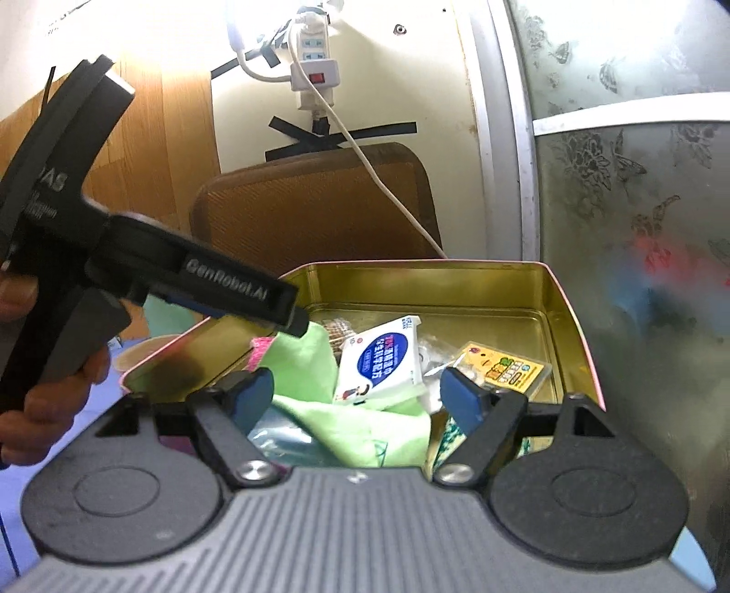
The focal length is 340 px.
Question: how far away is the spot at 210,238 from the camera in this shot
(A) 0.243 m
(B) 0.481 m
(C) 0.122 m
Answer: B

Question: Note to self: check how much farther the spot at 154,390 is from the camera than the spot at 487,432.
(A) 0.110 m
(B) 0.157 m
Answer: B

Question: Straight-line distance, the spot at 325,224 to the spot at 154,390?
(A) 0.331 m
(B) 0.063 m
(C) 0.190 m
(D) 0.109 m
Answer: A

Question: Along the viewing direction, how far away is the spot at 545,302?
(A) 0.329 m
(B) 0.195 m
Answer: A

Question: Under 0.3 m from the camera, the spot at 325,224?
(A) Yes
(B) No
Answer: B

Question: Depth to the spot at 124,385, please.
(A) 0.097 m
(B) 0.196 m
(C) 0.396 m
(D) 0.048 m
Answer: B

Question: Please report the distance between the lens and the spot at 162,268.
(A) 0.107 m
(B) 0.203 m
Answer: A

